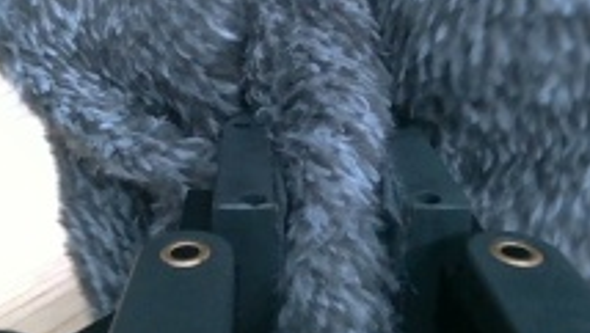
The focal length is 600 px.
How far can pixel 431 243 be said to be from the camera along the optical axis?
0.08m

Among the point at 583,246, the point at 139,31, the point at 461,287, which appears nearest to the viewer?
the point at 461,287

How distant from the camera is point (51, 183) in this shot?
0.644 feet

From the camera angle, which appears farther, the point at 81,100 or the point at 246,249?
the point at 81,100

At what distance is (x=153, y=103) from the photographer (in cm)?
11.9

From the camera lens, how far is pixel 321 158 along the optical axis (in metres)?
0.09

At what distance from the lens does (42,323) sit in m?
0.18

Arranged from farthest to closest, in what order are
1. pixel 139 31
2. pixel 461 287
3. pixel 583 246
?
pixel 139 31 > pixel 583 246 > pixel 461 287

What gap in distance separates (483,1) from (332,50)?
0.03 meters

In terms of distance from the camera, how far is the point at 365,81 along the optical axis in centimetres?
9.7

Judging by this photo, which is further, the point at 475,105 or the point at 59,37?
the point at 59,37

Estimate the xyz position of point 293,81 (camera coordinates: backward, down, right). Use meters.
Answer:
(-0.100, -0.014, 0.000)

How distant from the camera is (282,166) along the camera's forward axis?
9.2cm

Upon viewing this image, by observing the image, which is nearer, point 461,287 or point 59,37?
point 461,287

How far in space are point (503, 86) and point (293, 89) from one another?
0.03 m

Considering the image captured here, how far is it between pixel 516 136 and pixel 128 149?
6.7 centimetres

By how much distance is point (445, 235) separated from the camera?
8.2 cm

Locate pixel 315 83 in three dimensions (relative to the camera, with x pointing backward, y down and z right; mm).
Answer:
(-96, -13, 3)

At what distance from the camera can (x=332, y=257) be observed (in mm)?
82

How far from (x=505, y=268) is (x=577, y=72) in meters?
0.04

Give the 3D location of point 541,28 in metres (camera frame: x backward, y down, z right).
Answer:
(-0.093, -0.021, 0.038)

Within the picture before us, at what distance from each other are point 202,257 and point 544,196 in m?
0.06

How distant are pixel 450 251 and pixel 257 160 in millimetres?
30
